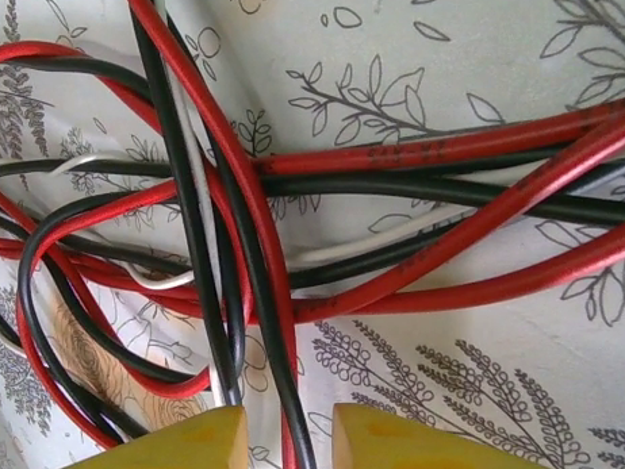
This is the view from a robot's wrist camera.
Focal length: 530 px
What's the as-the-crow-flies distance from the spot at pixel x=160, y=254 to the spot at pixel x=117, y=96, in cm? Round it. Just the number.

4

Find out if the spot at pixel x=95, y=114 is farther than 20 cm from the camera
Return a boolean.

False

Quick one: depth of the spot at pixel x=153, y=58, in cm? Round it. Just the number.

9

